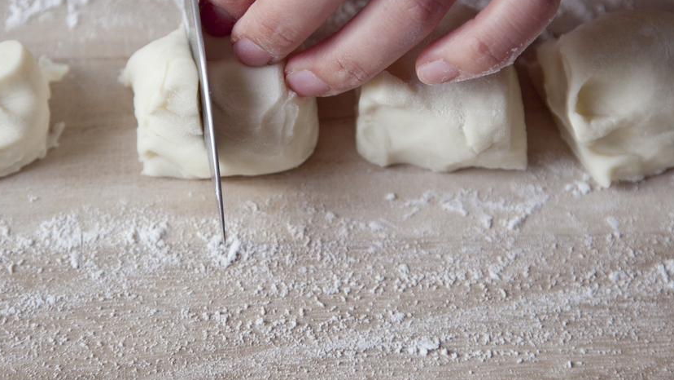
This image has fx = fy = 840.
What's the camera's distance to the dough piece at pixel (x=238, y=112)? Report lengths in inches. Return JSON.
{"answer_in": 8.7}
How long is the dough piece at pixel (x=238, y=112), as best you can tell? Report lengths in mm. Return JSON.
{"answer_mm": 54}
